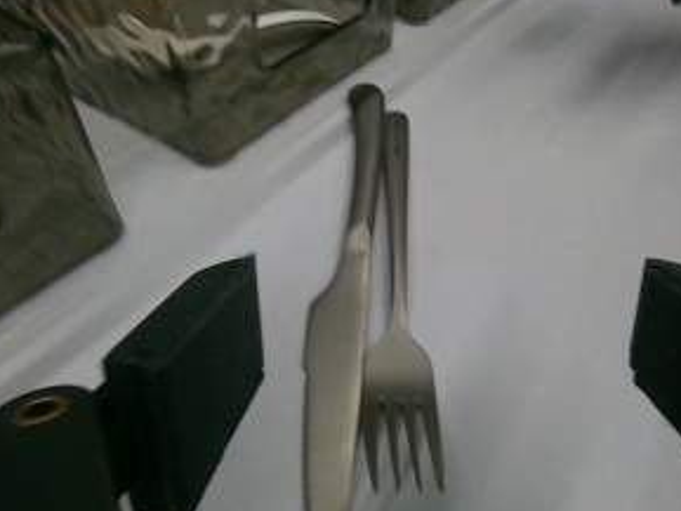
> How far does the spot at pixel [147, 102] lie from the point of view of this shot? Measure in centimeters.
The camera is 23.0 centimeters from the spot at pixel [147, 102].
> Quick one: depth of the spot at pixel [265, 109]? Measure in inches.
About 9.5 inches.
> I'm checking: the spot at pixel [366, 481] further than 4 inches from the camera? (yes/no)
yes
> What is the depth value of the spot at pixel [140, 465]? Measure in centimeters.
7.1 centimeters, roughly.
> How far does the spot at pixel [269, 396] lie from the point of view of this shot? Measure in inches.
6.6 inches from the camera.
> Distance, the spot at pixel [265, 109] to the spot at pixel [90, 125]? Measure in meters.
I get 0.084 meters.
